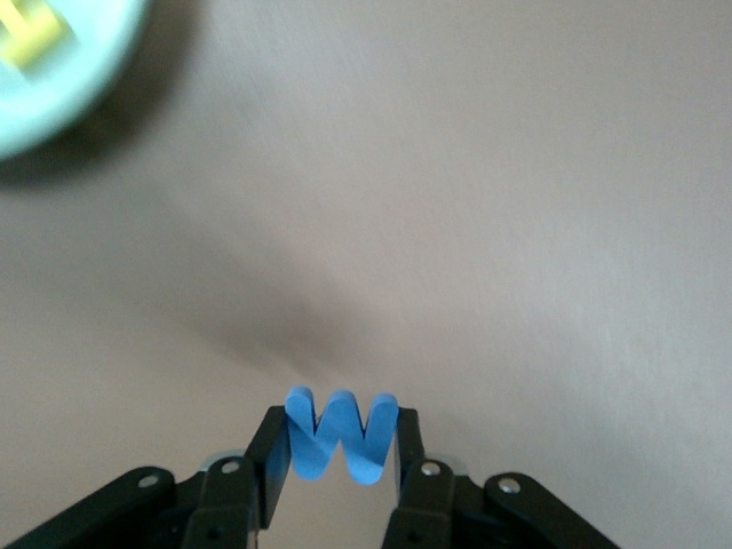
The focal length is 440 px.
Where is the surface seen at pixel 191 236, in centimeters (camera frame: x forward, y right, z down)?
(21.1, -8.5, -2.1)

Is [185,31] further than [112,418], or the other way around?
[112,418]

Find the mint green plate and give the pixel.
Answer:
(79, 79)

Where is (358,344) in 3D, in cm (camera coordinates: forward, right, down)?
(21.7, -0.5, 3.2)

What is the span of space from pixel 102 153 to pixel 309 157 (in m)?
0.097

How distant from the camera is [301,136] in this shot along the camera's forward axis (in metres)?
0.201

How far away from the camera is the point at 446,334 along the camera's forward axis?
0.214 m

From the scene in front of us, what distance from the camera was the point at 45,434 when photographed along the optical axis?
23.2cm

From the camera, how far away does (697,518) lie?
22.5 cm

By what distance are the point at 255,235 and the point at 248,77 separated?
0.071 meters

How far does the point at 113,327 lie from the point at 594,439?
247 mm

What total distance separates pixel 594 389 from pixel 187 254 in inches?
8.20

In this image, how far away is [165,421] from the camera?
0.747 feet

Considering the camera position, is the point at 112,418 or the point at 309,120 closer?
the point at 309,120

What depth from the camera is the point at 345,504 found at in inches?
9.10

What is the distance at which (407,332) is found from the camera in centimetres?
21.5

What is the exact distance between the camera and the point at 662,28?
7.41 inches
